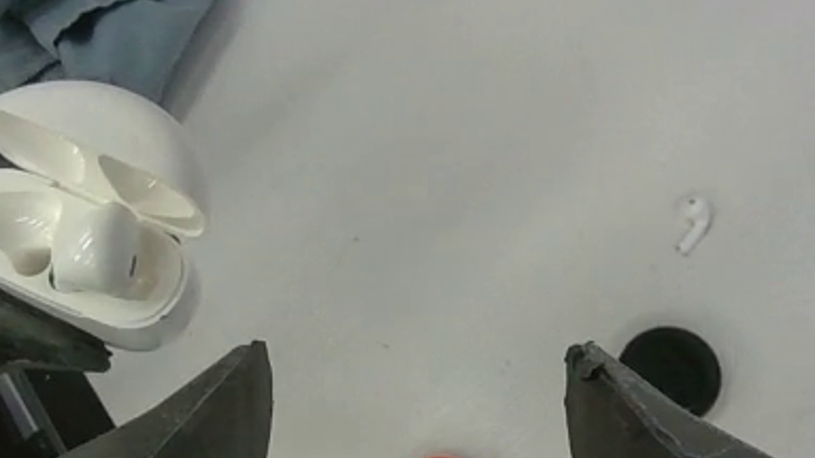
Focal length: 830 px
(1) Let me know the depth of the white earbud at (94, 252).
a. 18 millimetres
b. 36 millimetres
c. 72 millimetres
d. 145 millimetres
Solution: d
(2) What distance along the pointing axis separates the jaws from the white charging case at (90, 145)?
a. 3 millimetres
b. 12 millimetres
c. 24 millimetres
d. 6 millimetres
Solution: c
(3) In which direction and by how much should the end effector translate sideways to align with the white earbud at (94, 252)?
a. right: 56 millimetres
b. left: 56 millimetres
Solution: b
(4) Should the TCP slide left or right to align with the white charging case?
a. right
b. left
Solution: b
